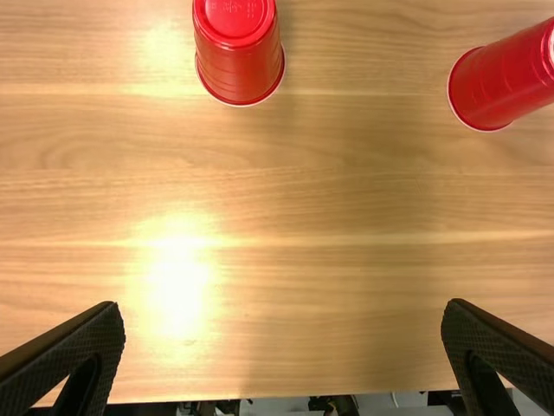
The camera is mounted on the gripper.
- Give the depth of the point at column 59, row 87 relative to the camera. In millimeters, please. Leave out the unit.
= 347
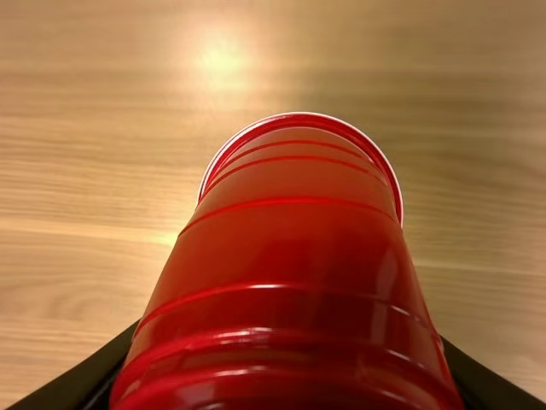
- Give the depth of the point at column 73, row 272 relative to the camera. In millimeters, please. Leave out the unit.
= 291
